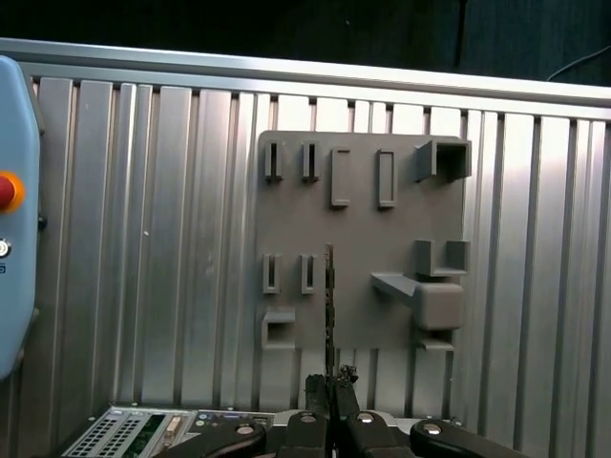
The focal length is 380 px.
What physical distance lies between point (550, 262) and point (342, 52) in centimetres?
101.8

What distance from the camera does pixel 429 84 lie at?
38.7 centimetres

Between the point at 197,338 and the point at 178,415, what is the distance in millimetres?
72

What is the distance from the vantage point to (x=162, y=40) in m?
1.168

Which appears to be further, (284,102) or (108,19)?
(108,19)

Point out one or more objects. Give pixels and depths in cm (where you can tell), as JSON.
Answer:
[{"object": "plate", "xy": [358, 230], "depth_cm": 37.9}, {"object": "ram", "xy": [329, 301]}]

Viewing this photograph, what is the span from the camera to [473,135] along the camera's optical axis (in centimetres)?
39.0

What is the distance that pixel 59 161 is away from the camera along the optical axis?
14.60 inches

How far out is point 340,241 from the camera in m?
0.378

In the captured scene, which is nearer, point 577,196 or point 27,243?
point 27,243

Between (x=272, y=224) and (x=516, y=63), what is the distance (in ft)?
4.162

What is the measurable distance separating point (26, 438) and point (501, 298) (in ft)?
1.630

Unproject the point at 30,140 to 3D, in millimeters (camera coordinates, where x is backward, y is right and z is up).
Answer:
(-330, -242, 82)

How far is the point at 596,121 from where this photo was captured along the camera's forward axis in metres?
0.398

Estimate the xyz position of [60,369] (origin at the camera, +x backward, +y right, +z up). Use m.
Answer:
(-0.372, -0.242, -0.135)

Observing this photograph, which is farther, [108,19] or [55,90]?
[108,19]

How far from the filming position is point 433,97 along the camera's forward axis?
389mm

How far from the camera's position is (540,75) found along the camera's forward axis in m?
1.251
